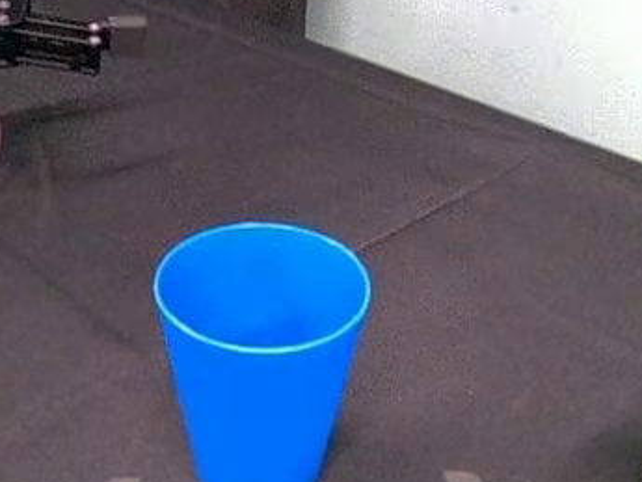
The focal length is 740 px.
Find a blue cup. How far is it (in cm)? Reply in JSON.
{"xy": [265, 302], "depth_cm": 25.5}
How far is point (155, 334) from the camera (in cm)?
32.3
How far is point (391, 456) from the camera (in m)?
0.268
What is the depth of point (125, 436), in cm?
27.4
